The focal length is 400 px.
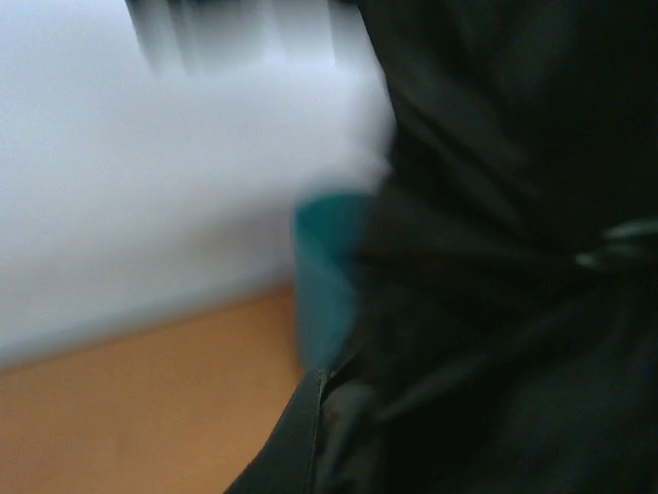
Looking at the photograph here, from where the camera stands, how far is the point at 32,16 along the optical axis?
39.1 cm

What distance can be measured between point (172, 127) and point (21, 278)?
284 millimetres

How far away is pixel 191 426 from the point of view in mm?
502

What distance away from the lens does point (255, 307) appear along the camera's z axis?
0.664m

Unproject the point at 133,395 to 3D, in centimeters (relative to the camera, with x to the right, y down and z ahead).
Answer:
(-25.4, 19.5, 52.7)

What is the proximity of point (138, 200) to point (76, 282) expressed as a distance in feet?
0.499

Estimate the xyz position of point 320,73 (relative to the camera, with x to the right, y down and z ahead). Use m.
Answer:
(-0.007, -0.238, 0.547)

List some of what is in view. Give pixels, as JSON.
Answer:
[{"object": "bin", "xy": [324, 278]}, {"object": "film", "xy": [504, 257]}]

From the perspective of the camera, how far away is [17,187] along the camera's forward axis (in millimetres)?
465

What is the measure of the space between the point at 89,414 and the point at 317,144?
473 mm

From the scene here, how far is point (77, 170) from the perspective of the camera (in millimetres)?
484

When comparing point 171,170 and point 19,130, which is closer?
point 19,130

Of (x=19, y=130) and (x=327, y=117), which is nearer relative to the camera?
(x=19, y=130)

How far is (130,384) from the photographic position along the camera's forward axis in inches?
21.20

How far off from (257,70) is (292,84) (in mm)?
51

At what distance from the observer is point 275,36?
502 mm

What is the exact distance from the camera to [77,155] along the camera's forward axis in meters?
0.476

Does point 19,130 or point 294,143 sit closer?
point 19,130
